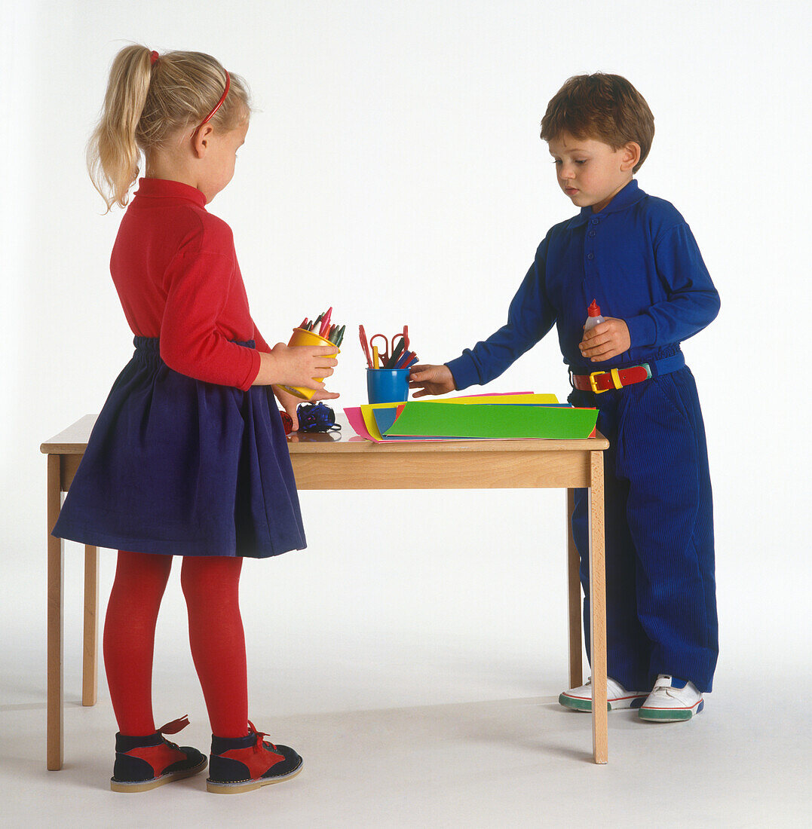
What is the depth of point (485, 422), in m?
3.136
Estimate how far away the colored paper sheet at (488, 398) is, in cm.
321.4
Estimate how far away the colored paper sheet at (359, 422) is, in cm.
322.0
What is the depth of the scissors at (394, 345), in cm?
330.8
